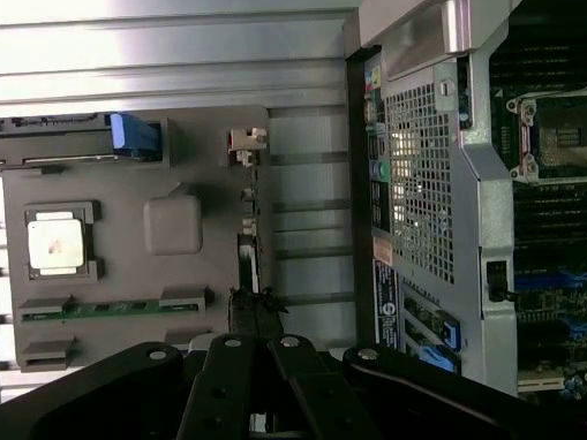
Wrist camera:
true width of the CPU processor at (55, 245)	4.2 cm
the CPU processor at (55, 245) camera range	35.5 cm
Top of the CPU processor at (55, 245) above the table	2.4 cm
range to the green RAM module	35.9 cm
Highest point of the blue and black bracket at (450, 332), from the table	14.5 cm
